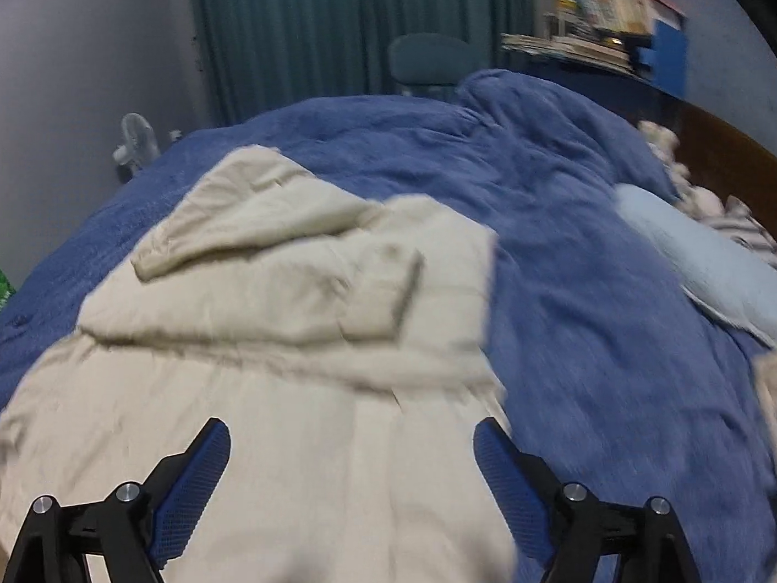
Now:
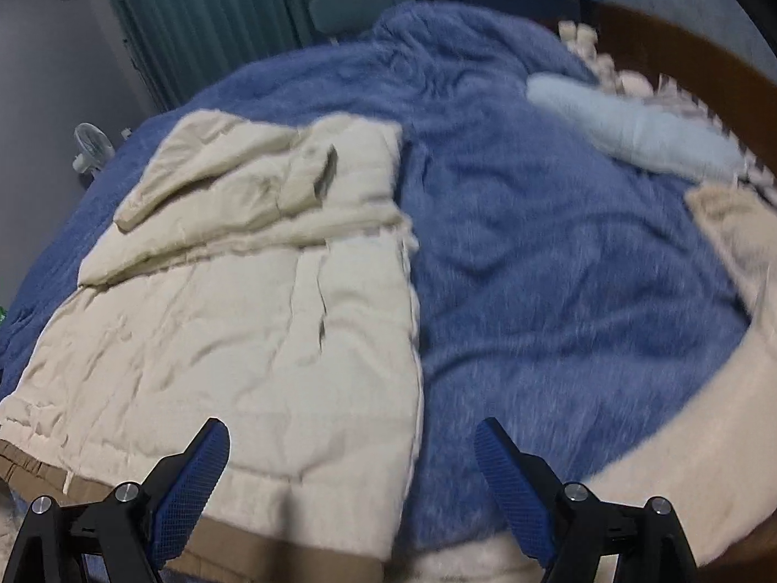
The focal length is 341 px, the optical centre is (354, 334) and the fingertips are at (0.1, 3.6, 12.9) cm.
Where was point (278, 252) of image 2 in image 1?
[331, 392]
